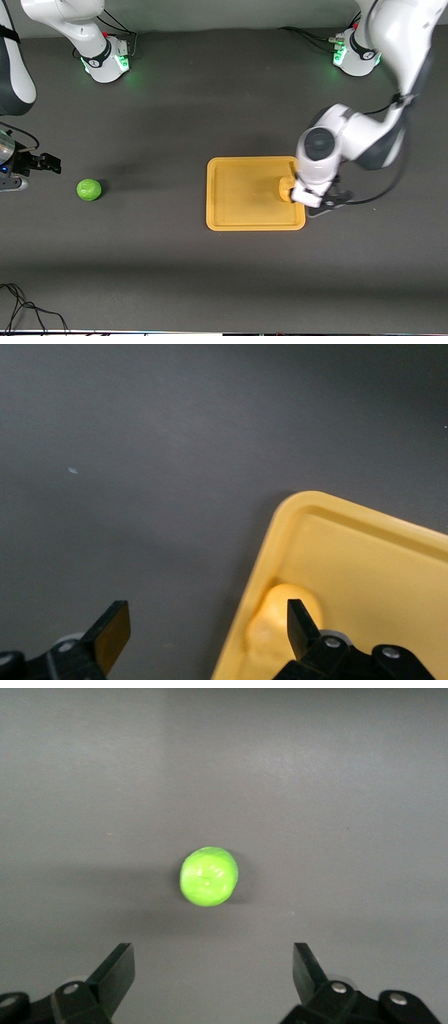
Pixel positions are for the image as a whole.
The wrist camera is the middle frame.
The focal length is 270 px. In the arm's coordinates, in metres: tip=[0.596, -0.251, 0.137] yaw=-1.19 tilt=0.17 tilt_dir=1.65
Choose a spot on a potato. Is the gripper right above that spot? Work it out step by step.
Potato: pixel (280, 622)
Where the gripper would land: (238, 564)
Gap right in the image ≈ 0.045 m
Gap up in the image ≈ -0.046 m
Image right, in the arm's axes = (cos(yaw), sin(yaw)) = (cos(-1.19), sin(-1.19)) = (0.372, -0.928)
Image up, in the arm's axes = (-sin(yaw), cos(yaw)) = (0.928, 0.372)
Move = gap right × image right + gap up × image up = 0.045 × (0.372, -0.928) + (-0.046) × (0.928, 0.372) = (-0.026, -0.059) m
Goal = tip + move = (0.596, -0.251) + (-0.026, -0.059) = (0.570, -0.310) m
Distance to move = √((-0.026)² + (-0.059)²) = 0.064 m
Lined up (within 0.02 m)? 0.064 ≥ 0.02, so no
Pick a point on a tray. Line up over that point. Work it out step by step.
Tray: pixel (378, 575)
Where the gripper would land: (238, 564)
Gap right in the image ≈ 0.148 m
Gap up in the image ≈ -0.010 m
Image right, in the arm's axes = (cos(yaw), sin(yaw)) = (cos(-1.19), sin(-1.19)) = (0.372, -0.928)
Image up, in the arm's axes = (-sin(yaw), cos(yaw)) = (0.928, 0.372)
Move = gap right × image right + gap up × image up = 0.148 × (0.372, -0.928) + (-0.010) × (0.928, 0.372) = (0.046, -0.141) m
Goal = tip + move = (0.596, -0.251) + (0.046, -0.141) = (0.642, -0.392) m
Distance to move = √(0.046² + (-0.141)²) = 0.148 m
Already lined up (within 0.02 m)? 0.148 ≥ 0.02, so no
